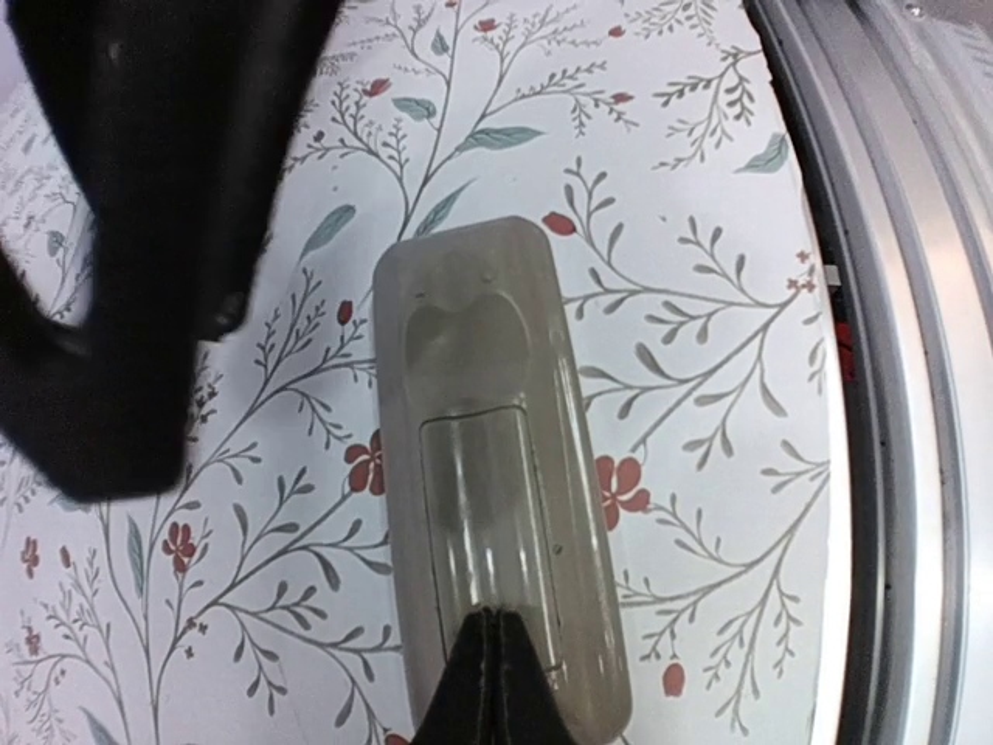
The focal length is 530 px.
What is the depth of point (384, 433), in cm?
12.1
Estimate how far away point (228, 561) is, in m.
0.14
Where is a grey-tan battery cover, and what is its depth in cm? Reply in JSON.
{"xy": [494, 508], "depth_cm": 10.6}
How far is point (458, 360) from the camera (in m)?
0.12
